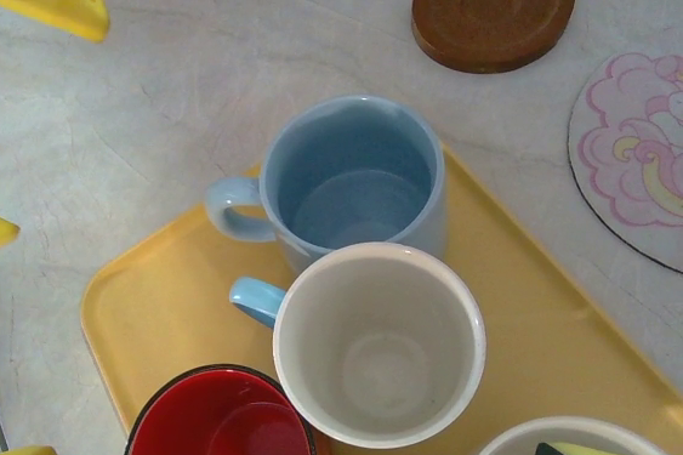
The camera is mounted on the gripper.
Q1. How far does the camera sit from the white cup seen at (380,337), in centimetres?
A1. 28.1 centimetres

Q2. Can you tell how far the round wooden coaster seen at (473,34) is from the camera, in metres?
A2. 0.335 metres

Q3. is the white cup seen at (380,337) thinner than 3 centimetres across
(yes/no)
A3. no

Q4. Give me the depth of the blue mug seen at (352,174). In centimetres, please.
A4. 31.7 centimetres

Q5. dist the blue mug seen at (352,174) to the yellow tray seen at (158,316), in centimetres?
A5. 16.3 centimetres

